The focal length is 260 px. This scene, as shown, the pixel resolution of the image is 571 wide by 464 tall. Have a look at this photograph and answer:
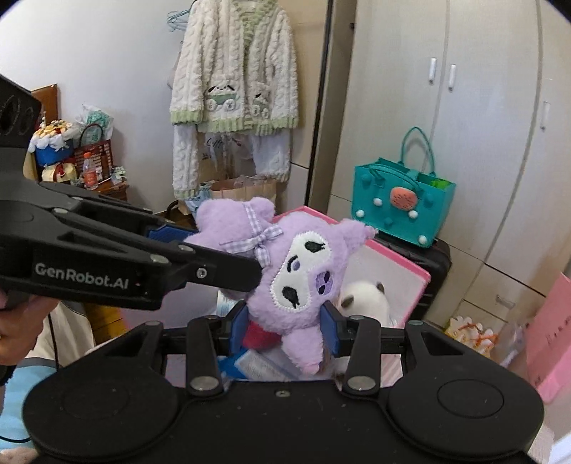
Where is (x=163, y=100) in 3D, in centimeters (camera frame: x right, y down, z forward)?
(-70.2, -86.5, 128.8)

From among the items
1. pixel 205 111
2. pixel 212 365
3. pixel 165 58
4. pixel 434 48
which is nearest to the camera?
pixel 212 365

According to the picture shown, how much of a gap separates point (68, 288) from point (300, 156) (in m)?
1.31

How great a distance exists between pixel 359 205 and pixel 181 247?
817mm

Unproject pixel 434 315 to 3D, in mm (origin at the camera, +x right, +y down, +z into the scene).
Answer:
(674, 304, 1022)

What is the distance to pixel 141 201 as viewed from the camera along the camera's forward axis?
1.52 metres

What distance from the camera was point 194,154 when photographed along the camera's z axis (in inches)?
40.39

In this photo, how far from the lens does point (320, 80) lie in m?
0.71

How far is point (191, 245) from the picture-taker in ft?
0.39

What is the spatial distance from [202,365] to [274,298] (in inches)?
3.26

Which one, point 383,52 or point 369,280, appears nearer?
point 369,280

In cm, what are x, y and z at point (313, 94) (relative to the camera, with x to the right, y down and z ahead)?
(14.4, -70.1, 108.1)

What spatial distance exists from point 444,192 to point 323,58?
543 millimetres

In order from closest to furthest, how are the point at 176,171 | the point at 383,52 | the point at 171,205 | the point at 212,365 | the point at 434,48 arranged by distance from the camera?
the point at 212,365 → the point at 434,48 → the point at 383,52 → the point at 176,171 → the point at 171,205

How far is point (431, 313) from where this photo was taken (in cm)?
102.7

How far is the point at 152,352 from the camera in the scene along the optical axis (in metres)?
0.07

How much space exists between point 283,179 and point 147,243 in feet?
4.30

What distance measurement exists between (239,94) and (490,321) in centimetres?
139.3

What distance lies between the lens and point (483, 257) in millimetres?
796

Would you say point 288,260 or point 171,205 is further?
point 171,205

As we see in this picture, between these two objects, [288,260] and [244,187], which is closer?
[288,260]

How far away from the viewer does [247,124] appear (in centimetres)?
101.3

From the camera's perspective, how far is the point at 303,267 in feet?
0.49
